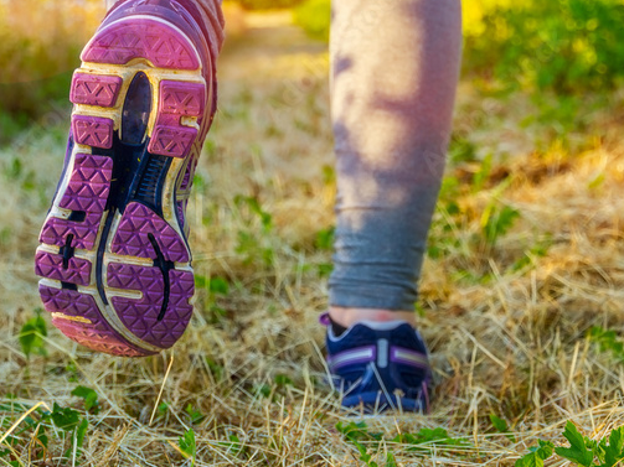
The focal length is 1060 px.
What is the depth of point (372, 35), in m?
0.880
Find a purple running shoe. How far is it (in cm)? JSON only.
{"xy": [130, 180], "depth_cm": 68.7}
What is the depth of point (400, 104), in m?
0.870
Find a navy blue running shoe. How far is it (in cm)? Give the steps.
Location: (378, 367)
Edges: (326, 340), (428, 392)
Apparent size = √((428 - 326)² + (392 - 340)²) = 114 px
Physical size ≈ 9.0 cm
Distance = focal length · physical size / apparent size = 1060 · 9.0 / 114 = 83.7 cm
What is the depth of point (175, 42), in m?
0.659
